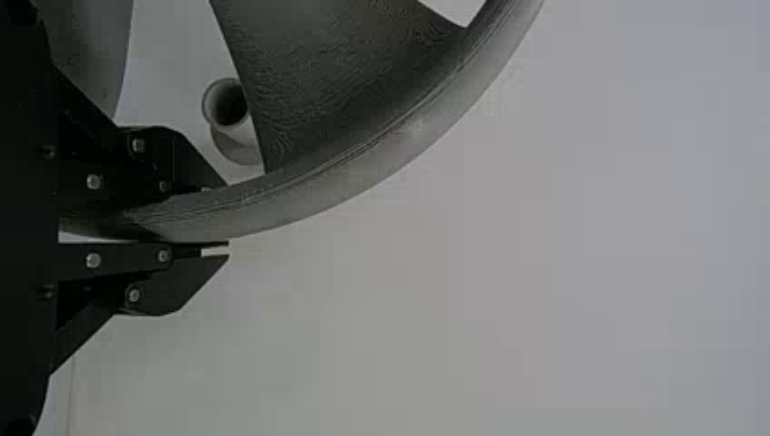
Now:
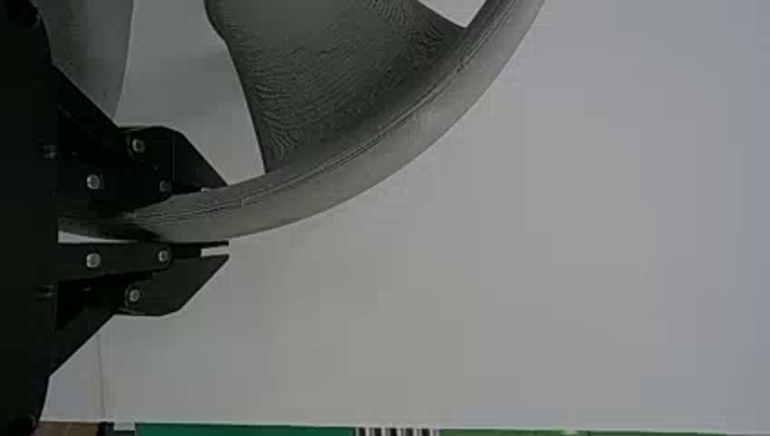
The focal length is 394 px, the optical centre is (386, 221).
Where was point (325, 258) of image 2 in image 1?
[280, 316]
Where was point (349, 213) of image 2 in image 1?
[303, 281]
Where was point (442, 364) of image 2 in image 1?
[365, 409]
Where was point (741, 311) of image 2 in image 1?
[588, 381]
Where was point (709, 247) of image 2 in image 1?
[568, 332]
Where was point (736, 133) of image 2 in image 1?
[589, 249]
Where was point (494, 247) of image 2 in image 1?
[413, 319]
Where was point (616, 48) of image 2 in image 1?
[511, 178]
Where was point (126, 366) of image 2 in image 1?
[95, 395]
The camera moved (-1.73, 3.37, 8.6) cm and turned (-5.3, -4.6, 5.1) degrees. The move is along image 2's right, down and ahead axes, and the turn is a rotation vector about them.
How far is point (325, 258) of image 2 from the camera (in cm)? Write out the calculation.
Match in image 1: (280, 316)
Lens distortion: small
With the camera's turn undone = (280, 316) rotated by (5.3, 4.6, -5.1) degrees = (322, 284)
Parallax in y = 284 - 258 = 26 px
Pixels from centre = 284 - 221 = 63 px
Depth = (focal length * move down - pixels from centre * move ahead) / parallax = (394 * 3.37 - 63 * 8.6) / 26 = (1327.78 - 541.8) / 26 = 785.98 / 26 = 30.2 cm
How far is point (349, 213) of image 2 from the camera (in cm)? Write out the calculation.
Match in image 1: (303, 281)
Lens distortion: small
With the camera's turn undone = (303, 281) rotated by (5.3, 4.6, -5.1) degrees = (340, 249)
Parallax in y = 249 - 213 = 36 px
Pixels from centre = 249 - 221 = 28 px
Depth = (focal length * move down - pixels from centre * move ahead) / parallax = (394 * 3.37 - 28 * 8.6) / 36 = (1327.78 - 240.8) / 36 = 1086.98 / 36 = 30.2 cm
